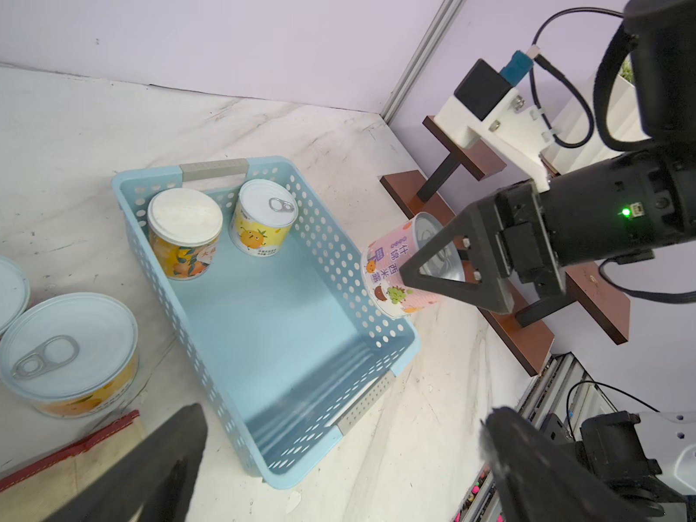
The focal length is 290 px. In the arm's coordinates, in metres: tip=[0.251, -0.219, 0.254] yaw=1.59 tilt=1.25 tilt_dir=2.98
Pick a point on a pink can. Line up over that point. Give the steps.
Pink can: pixel (384, 276)
Going straight down, the gripper lands at: (221, 498)
Gap right in the picture ~ 0.069 m
Gap up in the picture ~ 0.130 m
Picture right, in the arm's axes = (cos(yaw), sin(yaw)) = (cos(1.59), sin(1.59)) = (-0.019, 1.000)
Picture up, in the arm's axes = (-sin(yaw), cos(yaw)) = (-1.000, -0.019)
Move = gap right * picture right + gap up * picture up = 0.069 * (-0.019, 1.000) + 0.130 * (-1.000, -0.019) = (-0.131, 0.067) m
Goal = tip + move = (0.251, -0.219) + (-0.131, 0.067) = (0.120, -0.152) m
Distance to move = sqrt((-0.131)**2 + 0.067**2) = 0.147 m
Lined up already (within 0.02 m)? 0.147 >= 0.02, so no
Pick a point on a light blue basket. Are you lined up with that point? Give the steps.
Light blue basket: pixel (273, 325)
Going straight down, the gripper lands at: (221, 498)
Gap right in the picture ~ 0.016 m
Gap up in the picture ~ 0.156 m
Picture right, in the arm's axes = (cos(yaw), sin(yaw)) = (cos(1.59), sin(1.59)) = (-0.019, 1.000)
Picture up, in the arm's axes = (-sin(yaw), cos(yaw)) = (-1.000, -0.019)
Move = gap right * picture right + gap up * picture up = 0.016 * (-0.019, 1.000) + 0.156 * (-1.000, -0.019) = (-0.156, 0.013) m
Goal = tip + move = (0.251, -0.219) + (-0.156, 0.013) = (0.095, -0.206) m
Distance to move = sqrt((-0.156)**2 + 0.013**2) = 0.157 m
Lined up (within 0.02 m)? 0.157 >= 0.02, so no
